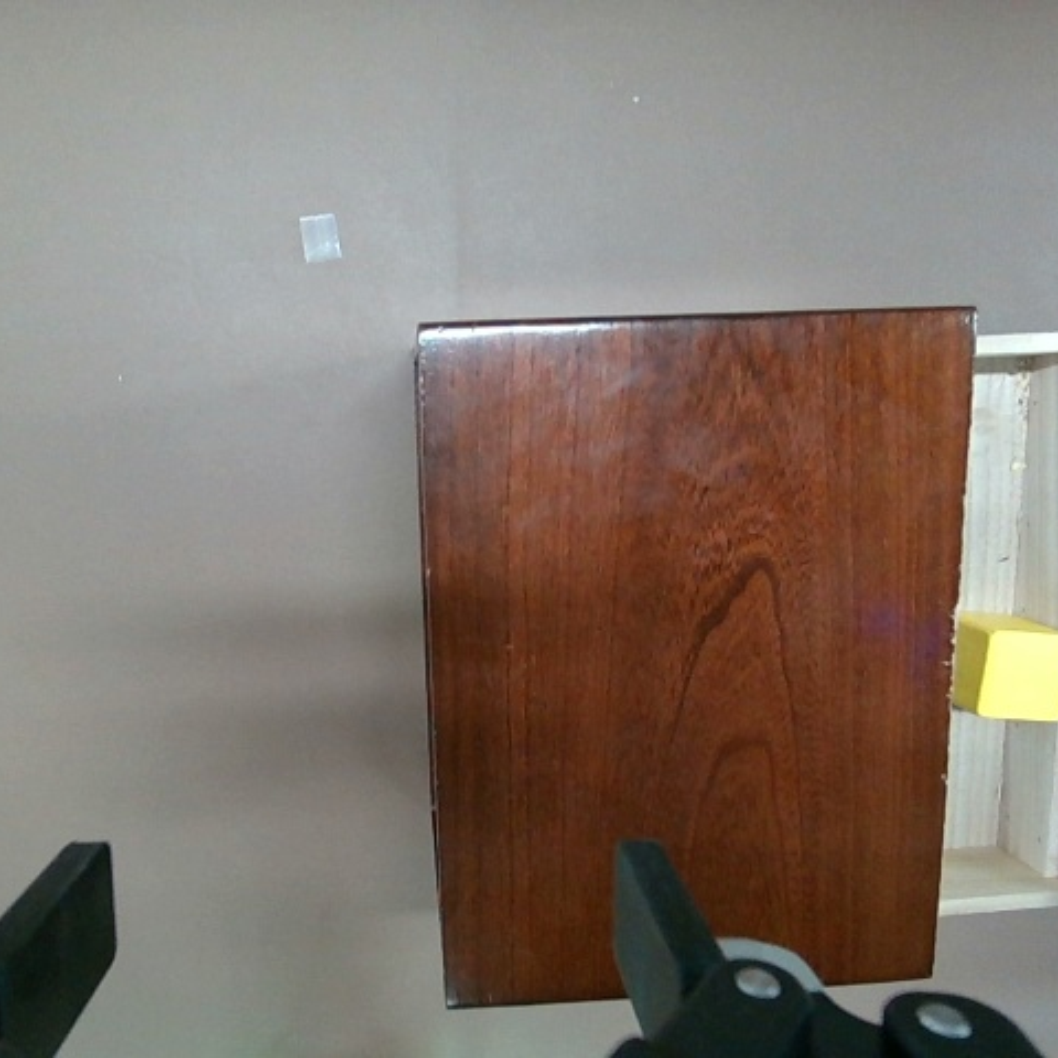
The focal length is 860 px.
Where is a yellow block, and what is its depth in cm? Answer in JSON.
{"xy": [1012, 660], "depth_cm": 45.8}
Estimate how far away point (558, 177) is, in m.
0.569
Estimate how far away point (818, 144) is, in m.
0.570
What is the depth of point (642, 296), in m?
0.584
